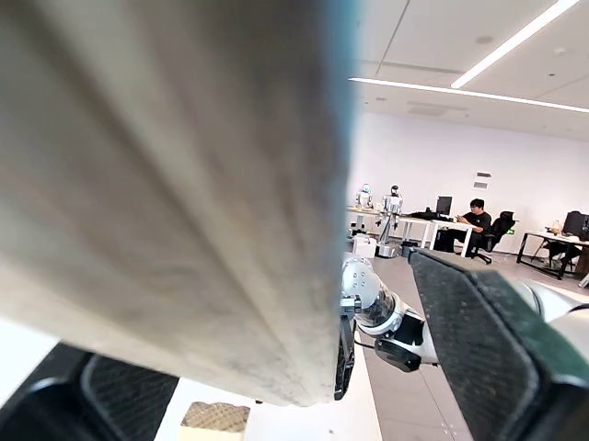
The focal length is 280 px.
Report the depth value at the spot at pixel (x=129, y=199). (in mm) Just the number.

49

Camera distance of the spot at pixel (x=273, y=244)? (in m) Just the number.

0.061

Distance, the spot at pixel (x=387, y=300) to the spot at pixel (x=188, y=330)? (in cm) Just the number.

33.9

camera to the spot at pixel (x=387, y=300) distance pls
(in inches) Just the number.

14.4

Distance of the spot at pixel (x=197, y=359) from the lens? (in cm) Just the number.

6.8

